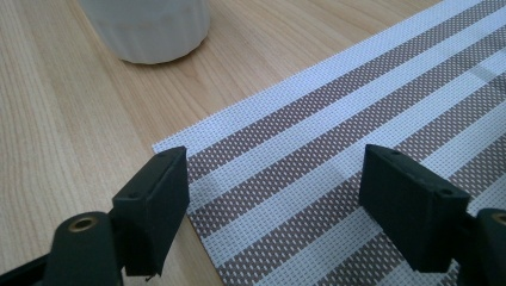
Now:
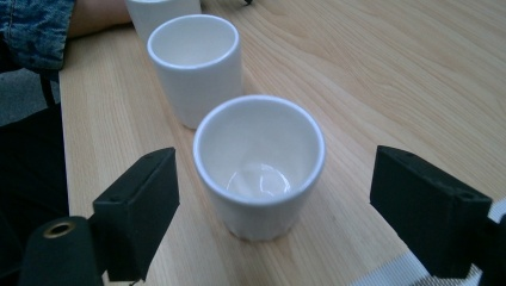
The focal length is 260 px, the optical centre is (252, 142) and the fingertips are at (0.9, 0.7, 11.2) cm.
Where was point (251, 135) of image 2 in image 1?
out of view
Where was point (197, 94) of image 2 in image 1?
out of view
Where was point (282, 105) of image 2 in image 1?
out of view
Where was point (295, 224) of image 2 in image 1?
[201, 49]
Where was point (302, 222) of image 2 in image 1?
[211, 49]
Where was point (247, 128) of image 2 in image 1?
out of view
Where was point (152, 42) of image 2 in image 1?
out of view
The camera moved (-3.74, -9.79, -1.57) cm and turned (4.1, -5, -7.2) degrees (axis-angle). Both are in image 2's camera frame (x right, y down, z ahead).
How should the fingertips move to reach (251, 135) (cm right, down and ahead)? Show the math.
Same point in image 1: out of view, so can't triangulate
Depth ≈ 17.0 cm
Right of the camera = (x - centre x) × depth / focal length = (251 - 252) × 17.0 / 260 = -0.1 cm
Down from the camera = (y - centre y) × depth / focal length = (135 - 142) × 17.0 / 260 = -0.5 cm
Offset = (right, down, depth) - fingertips = (-0.1, -0.5, 17.0) - (0.9, 0.7, 11.2) = (-1.0, -1.2, 5.8) cm
Between the fingers? no
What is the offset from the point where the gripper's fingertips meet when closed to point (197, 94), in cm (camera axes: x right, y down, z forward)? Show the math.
Same point in image 1: out of view, so can't triangulate
Depth ≈ 17.2 cm
Right of the camera = (x - centre x) × depth / focal length = (197 - 252) × 17.2 / 260 = -3.6 cm
Down from the camera = (y - centre y) × depth / focal length = (94 - 142) × 17.2 / 260 = -3.2 cm
Offset = (right, down, depth) - fingertips = (-3.6, -3.2, 17.2) - (0.9, 0.7, 11.2) = (-4.5, -3.9, 6.0) cm
Between the fingers? no
